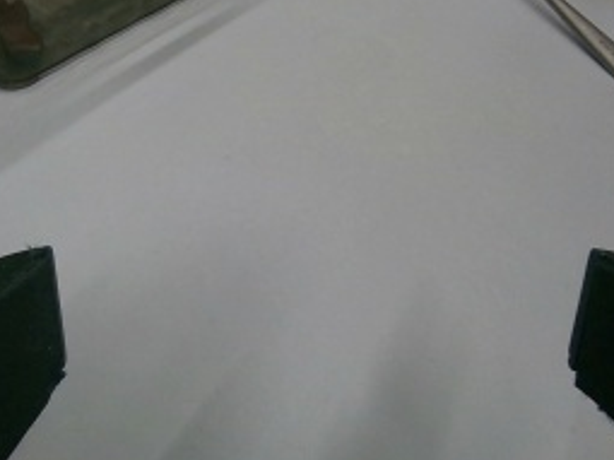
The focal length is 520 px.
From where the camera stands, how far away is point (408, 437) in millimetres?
138

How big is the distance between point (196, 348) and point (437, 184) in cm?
11.6

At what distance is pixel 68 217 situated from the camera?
0.167 meters

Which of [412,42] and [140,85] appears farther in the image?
[412,42]

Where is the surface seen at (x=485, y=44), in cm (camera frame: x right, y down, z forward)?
(9.8, -10.3, 29.6)

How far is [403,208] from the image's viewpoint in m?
0.197

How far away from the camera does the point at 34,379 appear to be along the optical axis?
7.3cm

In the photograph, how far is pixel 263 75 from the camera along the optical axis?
24.2 centimetres

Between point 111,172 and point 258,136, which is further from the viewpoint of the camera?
point 258,136

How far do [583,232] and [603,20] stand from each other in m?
0.208

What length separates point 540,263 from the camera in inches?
7.45

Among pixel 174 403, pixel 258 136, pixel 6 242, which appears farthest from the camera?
pixel 258 136

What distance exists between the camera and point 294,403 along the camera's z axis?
0.139 metres

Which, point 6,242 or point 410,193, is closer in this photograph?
point 6,242

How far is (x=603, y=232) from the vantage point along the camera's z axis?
0.675 feet

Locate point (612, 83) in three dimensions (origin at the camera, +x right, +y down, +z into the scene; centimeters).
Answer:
(16.2, -7.8, 28.9)

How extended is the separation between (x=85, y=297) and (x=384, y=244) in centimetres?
9.9

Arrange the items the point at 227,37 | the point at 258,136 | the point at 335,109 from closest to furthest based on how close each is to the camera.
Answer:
1. the point at 258,136
2. the point at 335,109
3. the point at 227,37

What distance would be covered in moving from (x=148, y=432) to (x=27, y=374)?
6.3cm

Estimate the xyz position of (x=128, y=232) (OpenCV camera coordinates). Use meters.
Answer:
(-0.059, 0.001, 0.168)

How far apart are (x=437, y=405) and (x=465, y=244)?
0.065m

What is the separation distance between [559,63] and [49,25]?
25.8 cm

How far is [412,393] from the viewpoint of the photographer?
14.7cm
